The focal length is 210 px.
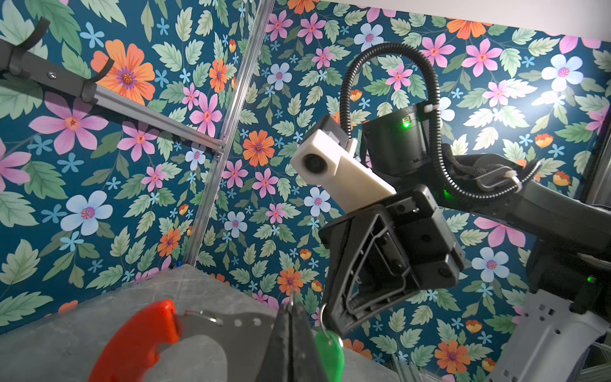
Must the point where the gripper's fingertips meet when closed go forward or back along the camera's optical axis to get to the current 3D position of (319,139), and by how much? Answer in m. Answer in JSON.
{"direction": "forward", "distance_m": 0.068}

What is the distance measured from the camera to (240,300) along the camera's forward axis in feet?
2.090

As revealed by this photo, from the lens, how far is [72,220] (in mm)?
406

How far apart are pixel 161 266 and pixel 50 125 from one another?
45.0cm

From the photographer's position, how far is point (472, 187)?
8.60 inches

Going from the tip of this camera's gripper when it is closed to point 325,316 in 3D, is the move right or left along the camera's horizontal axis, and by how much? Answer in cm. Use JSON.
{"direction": "right", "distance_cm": 2.0}

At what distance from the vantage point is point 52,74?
297mm

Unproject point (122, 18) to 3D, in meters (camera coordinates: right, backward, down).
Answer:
(-0.304, -0.382, -0.293)

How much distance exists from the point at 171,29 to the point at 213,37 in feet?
0.455

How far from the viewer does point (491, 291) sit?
59.1cm

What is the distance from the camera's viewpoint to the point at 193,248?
0.762 m

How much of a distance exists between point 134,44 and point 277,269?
64.9cm

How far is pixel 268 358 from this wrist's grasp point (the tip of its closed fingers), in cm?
3.0

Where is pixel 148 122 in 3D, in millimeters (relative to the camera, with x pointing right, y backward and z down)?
(-308, -457, -142)

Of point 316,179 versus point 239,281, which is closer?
point 316,179

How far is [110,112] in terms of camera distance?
413 mm

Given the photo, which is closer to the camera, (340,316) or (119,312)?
(340,316)

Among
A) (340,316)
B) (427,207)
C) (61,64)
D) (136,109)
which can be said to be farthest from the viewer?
(136,109)

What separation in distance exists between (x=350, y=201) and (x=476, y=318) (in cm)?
69.1

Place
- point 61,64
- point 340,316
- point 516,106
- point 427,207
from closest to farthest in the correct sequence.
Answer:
1. point 340,316
2. point 427,207
3. point 61,64
4. point 516,106

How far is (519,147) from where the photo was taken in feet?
1.888

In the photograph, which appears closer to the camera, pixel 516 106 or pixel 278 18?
pixel 516 106

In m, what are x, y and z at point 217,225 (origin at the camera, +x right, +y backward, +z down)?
(-0.272, -0.771, 0.109)

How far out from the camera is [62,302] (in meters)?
0.429

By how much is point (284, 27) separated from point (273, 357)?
89.0cm

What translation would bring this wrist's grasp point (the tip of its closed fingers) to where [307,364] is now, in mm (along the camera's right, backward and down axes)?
(5, 33, -5)

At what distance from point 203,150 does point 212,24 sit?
322mm
